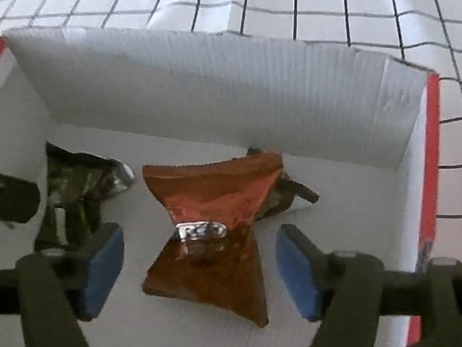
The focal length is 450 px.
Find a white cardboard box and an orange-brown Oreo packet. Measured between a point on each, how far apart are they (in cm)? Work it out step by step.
White cardboard box: pixel (349, 117), depth ~ 25.9 cm
Orange-brown Oreo packet: pixel (208, 262), depth ~ 23.1 cm
Difference in the image plane ~ 11.4 cm
Depth difference = 25.9 - 23.1 = 2.8 cm
Total distance = sqrt(difference in the image plane**2 + depth difference**2) = sqrt(11.4**2 + 2.8**2) = 11.7 cm
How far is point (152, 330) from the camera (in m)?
0.261
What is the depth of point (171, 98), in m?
0.294
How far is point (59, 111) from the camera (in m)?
0.342
